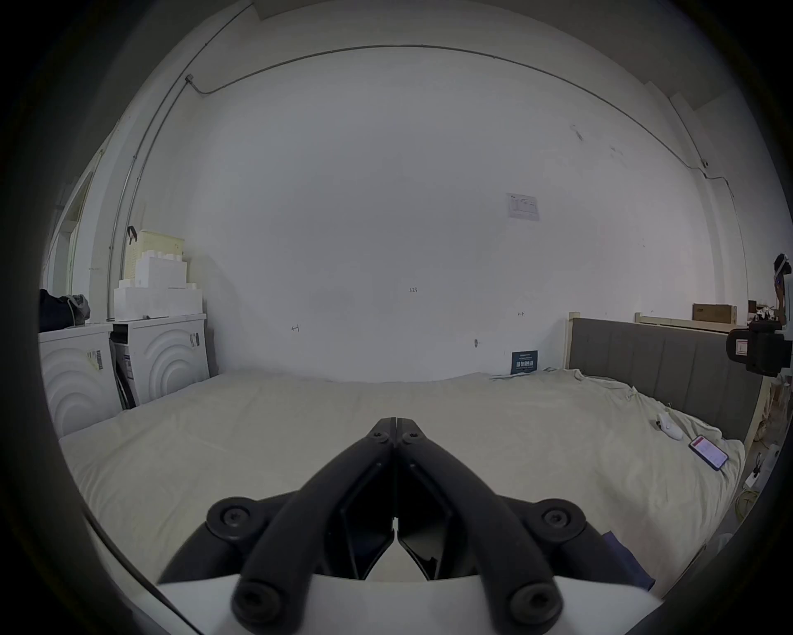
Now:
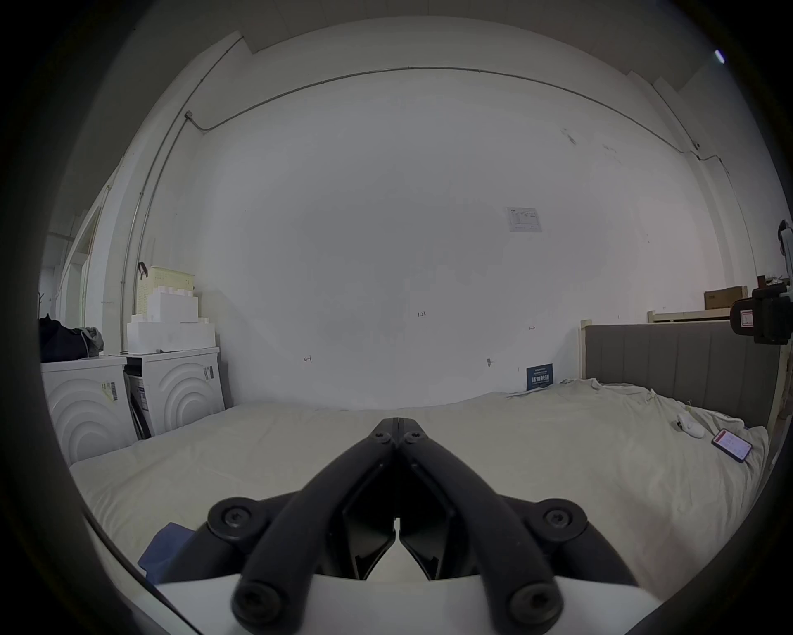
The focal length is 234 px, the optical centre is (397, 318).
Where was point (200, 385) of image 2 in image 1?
[186, 353]
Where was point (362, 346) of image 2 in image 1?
[351, 318]
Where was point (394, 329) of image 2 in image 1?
[384, 303]
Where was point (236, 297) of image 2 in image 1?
[225, 263]
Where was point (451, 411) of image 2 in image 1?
[436, 389]
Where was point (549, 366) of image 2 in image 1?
[534, 353]
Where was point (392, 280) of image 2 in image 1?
[386, 253]
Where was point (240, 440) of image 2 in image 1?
[225, 409]
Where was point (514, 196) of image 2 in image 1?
[515, 183]
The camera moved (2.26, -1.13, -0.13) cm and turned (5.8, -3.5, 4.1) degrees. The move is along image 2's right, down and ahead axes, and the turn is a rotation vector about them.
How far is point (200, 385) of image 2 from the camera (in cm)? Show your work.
Same point in image 1: (186, 353)
Lens distortion: too large to triangulate
Depth by eye ≈ 96.9 cm
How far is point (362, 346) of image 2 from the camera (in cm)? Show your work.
Same point in image 1: (351, 318)
Lens distortion: small
Corrected for the turn = (351, 318) rotated by (-5.8, 3.5, -4.1) degrees = (366, 344)
Disparity in x = 366 − 362 = 4 px, too small to triangulate
Depth by eye ≈ 121.9 cm
